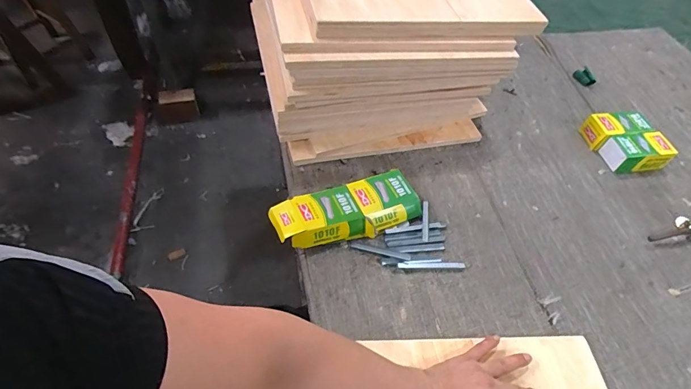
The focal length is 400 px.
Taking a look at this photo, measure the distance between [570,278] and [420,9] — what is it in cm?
51.4

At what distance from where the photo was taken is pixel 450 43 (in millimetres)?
650

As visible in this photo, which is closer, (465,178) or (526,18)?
(526,18)

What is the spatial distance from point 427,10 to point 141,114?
1272 millimetres

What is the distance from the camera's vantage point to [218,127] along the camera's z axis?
1551 mm

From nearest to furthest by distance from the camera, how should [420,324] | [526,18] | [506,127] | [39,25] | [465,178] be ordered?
1. [420,324]
2. [526,18]
3. [465,178]
4. [506,127]
5. [39,25]

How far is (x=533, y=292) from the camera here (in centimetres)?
64.6

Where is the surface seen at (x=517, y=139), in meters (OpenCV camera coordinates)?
(0.374, -0.121, 0.865)

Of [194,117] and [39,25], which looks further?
[39,25]

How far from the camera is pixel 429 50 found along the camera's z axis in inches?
25.51

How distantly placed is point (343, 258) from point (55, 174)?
1.26 m

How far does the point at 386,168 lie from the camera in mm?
779

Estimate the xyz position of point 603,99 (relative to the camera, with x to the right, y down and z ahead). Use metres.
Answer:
(0.639, -0.236, 0.983)

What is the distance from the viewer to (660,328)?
630mm

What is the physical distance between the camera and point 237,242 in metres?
1.31

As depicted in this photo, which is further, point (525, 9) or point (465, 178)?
point (465, 178)

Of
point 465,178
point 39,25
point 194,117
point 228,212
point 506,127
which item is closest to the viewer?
point 465,178

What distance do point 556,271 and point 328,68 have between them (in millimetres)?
509

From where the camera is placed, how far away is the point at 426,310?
2.014 feet

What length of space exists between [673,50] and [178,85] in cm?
167.5

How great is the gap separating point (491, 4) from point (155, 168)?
46.88 inches

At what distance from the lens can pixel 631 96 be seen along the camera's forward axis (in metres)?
1.00

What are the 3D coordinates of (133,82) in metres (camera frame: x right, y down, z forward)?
(-0.866, -0.456, 1.615)
